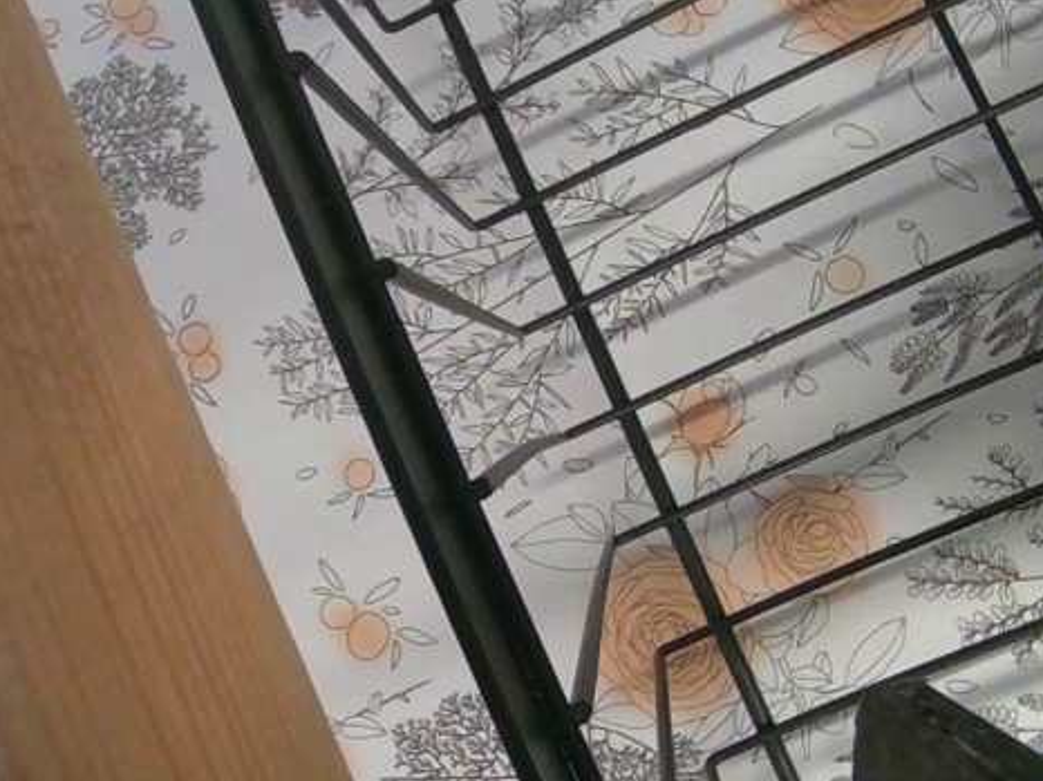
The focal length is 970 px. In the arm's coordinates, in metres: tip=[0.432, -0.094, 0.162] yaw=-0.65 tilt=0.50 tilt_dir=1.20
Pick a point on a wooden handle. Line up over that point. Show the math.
Wooden handle: at (115, 636)
Where the gripper would land: (497, 737)
Error right in the image: about -0.018 m
Error up in the image: about 0.017 m
Image right, in the arm's axes = (cos(yaw), sin(yaw)) = (cos(-0.65), sin(-0.65)) = (0.796, -0.605)
Image up, in the arm's axes = (-sin(yaw), cos(yaw)) = (0.605, 0.796)
Move = error right * image right + error up * image up = -0.018 * (0.796, -0.605) + 0.017 * (0.605, 0.796) = (-0.004, 0.024) m
New position = tip + move = (0.432, -0.094) + (-0.004, 0.024) = (0.428, -0.070) m
Distance to move = sqrt((-0.004)^2 + 0.024^2) = 0.024 m
Lined up before the move (within 0.02 m)? 0.024 >= 0.02, so no
